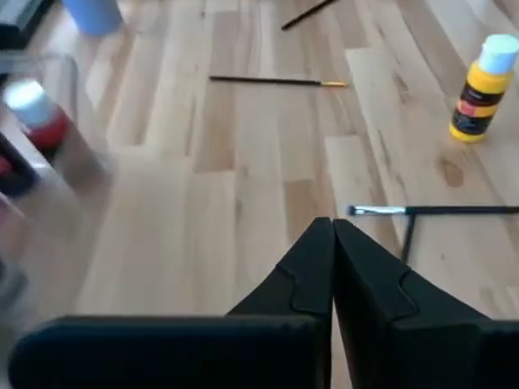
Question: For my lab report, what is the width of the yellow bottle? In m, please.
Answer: approximately 0.033 m

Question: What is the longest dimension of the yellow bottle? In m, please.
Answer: approximately 0.099 m

